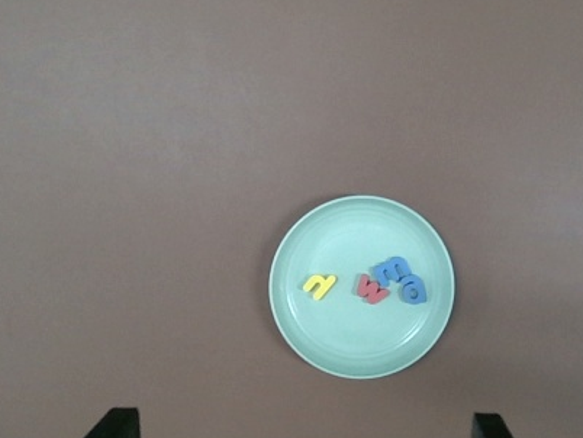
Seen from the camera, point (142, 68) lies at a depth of 628 mm.
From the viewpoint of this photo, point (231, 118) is 626 mm away.
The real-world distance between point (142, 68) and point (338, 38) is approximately 216 mm.
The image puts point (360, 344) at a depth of 624 mm.
